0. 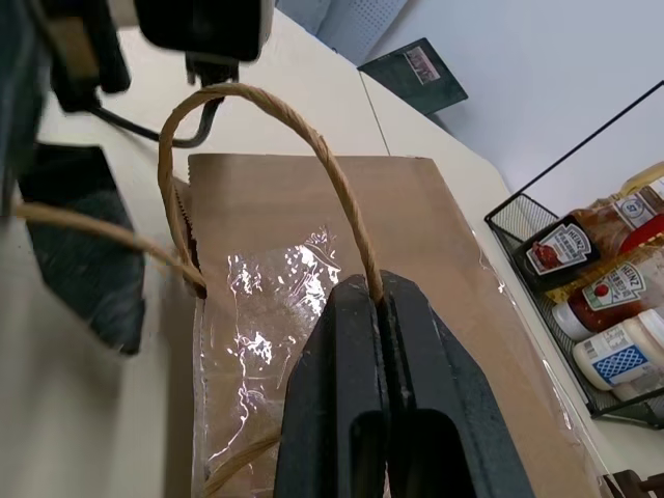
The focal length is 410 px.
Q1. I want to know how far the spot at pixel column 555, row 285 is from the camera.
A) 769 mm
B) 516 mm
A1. B) 516 mm

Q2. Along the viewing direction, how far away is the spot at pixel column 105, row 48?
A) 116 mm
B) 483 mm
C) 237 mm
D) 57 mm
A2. A) 116 mm

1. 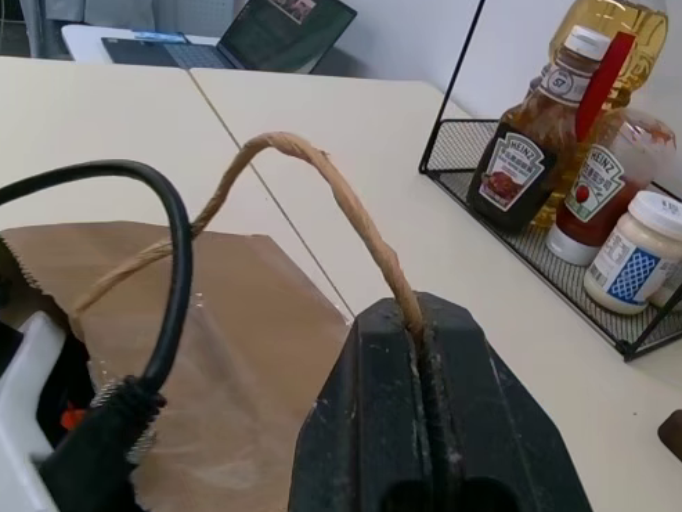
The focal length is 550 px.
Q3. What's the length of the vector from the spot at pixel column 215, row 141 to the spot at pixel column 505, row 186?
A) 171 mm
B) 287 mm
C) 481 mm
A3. B) 287 mm

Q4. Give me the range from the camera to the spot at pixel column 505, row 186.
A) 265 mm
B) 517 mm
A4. B) 517 mm

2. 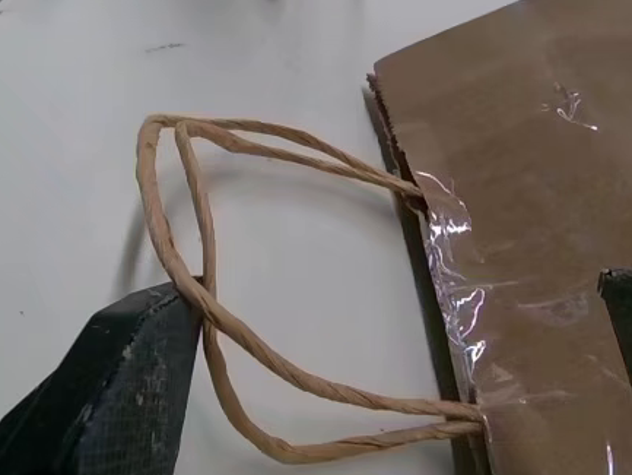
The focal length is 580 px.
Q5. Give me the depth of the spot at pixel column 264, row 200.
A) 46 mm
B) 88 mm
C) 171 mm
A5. C) 171 mm

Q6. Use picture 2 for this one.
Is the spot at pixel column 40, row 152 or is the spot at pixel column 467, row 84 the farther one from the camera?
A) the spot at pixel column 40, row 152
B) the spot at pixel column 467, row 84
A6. B) the spot at pixel column 467, row 84

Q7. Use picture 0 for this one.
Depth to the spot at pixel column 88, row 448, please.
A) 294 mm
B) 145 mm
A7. B) 145 mm

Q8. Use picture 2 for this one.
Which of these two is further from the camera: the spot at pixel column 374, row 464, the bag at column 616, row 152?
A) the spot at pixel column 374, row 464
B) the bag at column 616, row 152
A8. B) the bag at column 616, row 152

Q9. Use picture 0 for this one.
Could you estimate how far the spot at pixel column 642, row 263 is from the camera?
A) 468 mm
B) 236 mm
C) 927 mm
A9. A) 468 mm

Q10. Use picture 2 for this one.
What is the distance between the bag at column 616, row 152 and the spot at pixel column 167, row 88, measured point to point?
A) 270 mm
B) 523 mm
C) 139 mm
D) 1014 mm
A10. C) 139 mm

